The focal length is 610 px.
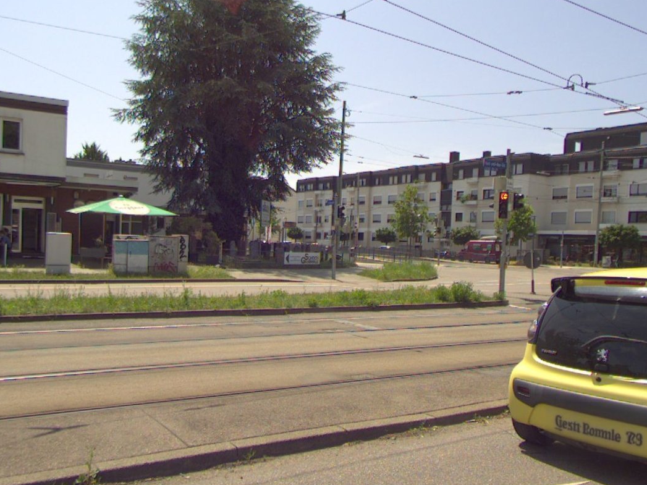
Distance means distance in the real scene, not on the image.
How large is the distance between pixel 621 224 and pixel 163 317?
62707 mm

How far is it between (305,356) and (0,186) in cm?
2379

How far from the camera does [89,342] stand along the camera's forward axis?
7920 mm

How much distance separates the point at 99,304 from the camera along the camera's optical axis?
34.5 ft

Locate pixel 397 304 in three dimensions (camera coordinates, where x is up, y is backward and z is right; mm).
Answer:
(-1407, -14377, 1677)

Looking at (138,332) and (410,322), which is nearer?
(138,332)

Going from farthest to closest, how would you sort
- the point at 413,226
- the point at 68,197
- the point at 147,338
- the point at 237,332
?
the point at 413,226, the point at 68,197, the point at 237,332, the point at 147,338

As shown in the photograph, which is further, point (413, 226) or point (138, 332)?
point (413, 226)

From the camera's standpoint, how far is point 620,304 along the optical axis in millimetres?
5086

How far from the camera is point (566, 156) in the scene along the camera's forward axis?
242 ft

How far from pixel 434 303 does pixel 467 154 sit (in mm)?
69677

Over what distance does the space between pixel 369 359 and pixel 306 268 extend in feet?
68.7

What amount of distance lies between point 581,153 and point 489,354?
70.0 m

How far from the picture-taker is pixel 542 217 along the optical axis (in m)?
76.8

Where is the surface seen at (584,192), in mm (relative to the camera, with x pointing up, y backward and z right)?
(5432, -72168, 29359)

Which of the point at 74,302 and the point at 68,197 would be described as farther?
the point at 68,197

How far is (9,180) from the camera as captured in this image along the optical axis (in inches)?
1049

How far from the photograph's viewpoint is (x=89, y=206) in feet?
80.2

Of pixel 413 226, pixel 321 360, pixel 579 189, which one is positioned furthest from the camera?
pixel 413 226

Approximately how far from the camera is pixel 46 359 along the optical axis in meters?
6.76

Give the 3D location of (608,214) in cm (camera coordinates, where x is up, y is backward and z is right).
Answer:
(296, -7015, 3108)

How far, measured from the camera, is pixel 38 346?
24.3ft

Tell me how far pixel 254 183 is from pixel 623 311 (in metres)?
37.4
